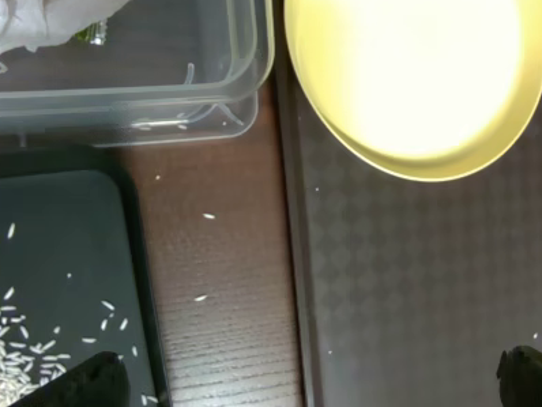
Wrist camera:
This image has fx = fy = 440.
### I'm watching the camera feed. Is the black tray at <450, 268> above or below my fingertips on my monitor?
In the image, the black tray at <450, 268> is above the fingertips.

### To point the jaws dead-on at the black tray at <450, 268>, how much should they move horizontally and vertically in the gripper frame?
Go 3.8 inches to the right and 3.7 inches down.

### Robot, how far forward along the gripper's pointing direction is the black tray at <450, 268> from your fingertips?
7.5 inches forward.

